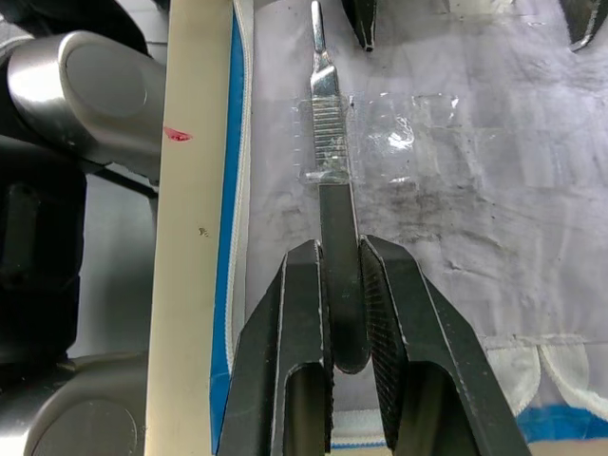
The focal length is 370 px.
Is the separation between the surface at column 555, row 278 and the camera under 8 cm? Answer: No
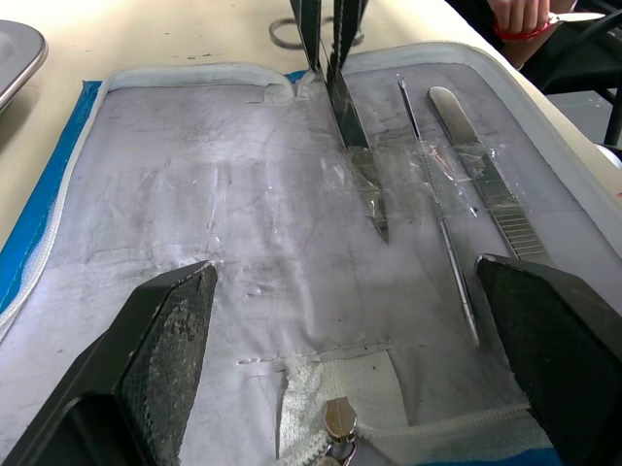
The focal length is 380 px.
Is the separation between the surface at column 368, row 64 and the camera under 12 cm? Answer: No
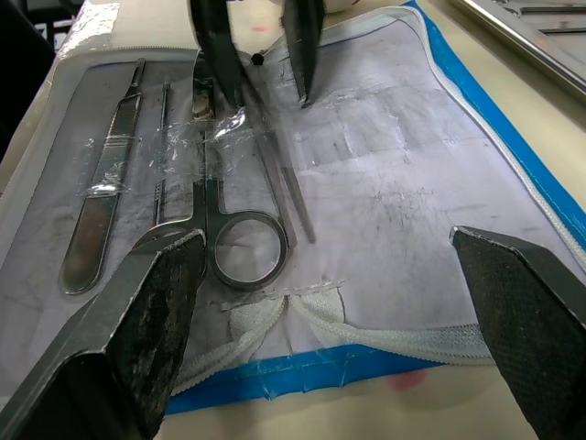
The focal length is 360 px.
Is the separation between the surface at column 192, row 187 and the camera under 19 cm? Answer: Yes
